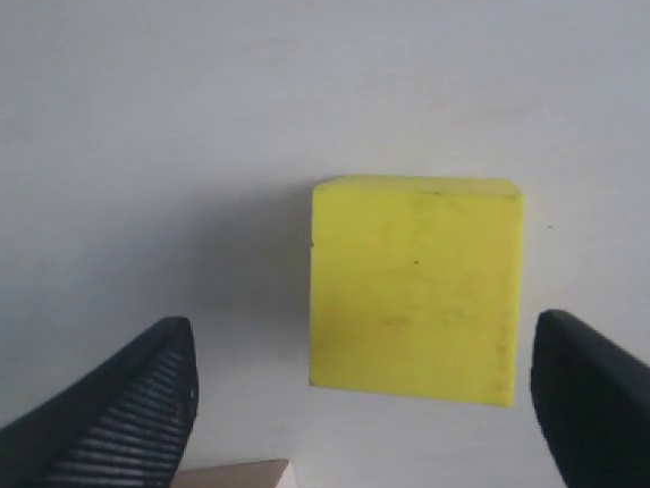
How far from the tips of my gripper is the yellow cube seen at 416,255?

Approximately 4.4 centimeters.

